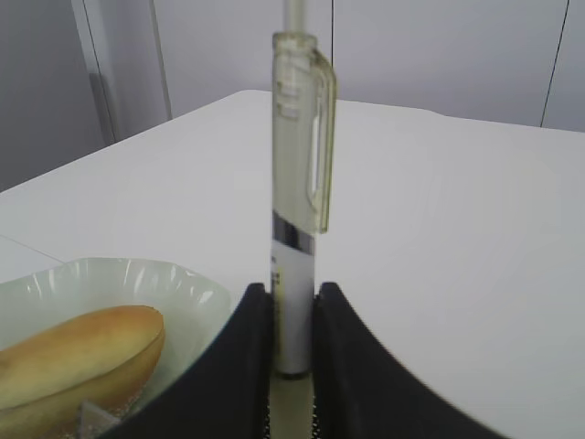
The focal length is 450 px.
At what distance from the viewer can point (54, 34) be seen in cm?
115.5

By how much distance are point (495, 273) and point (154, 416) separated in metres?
0.400

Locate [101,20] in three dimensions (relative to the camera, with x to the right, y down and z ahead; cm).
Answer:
(-54.4, -51.3, 127.9)

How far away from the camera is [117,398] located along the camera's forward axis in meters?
0.270

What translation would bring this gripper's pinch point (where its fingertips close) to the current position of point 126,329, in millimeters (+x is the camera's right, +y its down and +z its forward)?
(-103, 54, 158)

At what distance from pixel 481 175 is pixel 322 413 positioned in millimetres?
550

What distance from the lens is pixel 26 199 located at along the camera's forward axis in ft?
1.924

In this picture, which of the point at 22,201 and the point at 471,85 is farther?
the point at 471,85

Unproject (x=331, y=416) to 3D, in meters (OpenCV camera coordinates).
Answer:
(0.007, 0.040, 0.084)

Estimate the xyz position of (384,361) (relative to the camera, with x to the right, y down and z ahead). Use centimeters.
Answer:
(1.6, 2.8, 8.0)

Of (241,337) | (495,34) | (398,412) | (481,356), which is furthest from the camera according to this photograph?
(495,34)

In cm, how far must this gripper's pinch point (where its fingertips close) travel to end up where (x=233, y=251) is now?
33.9

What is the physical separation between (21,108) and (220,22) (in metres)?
0.519

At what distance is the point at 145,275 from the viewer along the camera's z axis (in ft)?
1.150

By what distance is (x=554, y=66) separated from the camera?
0.785 metres

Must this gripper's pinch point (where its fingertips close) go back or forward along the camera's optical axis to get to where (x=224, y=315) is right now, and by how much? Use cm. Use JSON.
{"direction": "forward", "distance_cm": 19.4}

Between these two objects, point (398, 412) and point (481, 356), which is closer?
point (398, 412)

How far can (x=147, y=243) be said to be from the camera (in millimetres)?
477

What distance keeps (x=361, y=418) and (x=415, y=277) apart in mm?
361

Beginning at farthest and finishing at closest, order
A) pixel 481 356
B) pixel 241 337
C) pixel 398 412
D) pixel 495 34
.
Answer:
pixel 495 34 → pixel 481 356 → pixel 241 337 → pixel 398 412

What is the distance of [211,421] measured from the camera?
0.206ft

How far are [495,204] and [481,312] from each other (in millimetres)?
196

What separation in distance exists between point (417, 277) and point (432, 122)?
449mm

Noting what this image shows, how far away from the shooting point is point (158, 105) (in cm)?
129.8

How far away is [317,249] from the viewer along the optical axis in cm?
45.4

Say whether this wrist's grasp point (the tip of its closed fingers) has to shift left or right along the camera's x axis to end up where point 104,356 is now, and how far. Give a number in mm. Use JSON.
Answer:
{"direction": "left", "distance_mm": 110}
